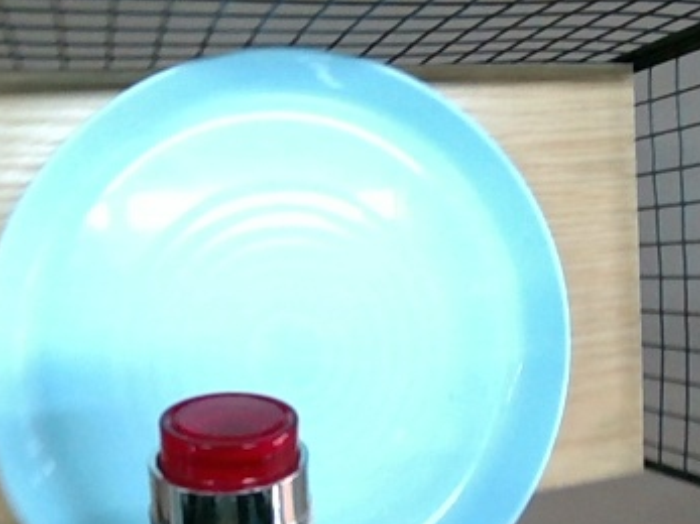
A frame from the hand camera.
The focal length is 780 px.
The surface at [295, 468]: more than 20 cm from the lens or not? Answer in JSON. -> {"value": false}
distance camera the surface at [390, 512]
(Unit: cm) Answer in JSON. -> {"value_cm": 28.0}
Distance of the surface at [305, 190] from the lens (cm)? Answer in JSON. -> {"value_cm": 28.4}
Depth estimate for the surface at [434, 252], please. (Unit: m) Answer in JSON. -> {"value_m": 0.289}
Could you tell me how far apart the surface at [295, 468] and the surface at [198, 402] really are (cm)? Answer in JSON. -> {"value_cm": 2.3}
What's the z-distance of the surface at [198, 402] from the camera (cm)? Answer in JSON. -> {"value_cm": 14.1}
